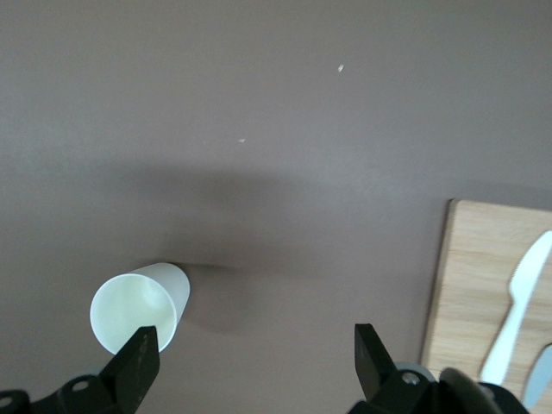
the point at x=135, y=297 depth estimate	0.355m
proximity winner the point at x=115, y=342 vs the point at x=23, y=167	the point at x=115, y=342
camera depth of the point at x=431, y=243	0.354m
